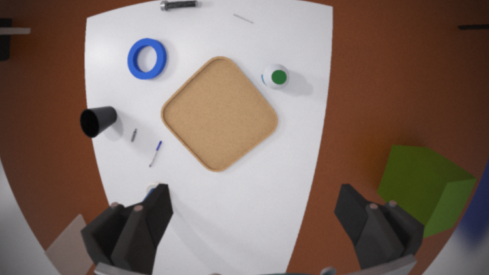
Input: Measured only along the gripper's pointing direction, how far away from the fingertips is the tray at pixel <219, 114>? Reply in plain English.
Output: Around 42.2 centimetres to go.
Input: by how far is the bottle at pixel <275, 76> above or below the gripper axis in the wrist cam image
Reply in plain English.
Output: Target offset 7.9 centimetres up.
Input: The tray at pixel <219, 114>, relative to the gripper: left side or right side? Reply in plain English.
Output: Confirmed: left.
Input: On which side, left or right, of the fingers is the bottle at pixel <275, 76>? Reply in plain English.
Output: Right.
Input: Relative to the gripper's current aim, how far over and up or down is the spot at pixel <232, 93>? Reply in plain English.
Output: About 3.3 centimetres to the left and 3.6 centimetres up.
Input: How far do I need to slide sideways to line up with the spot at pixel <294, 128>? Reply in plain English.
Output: Just about 13.4 centimetres to the right.
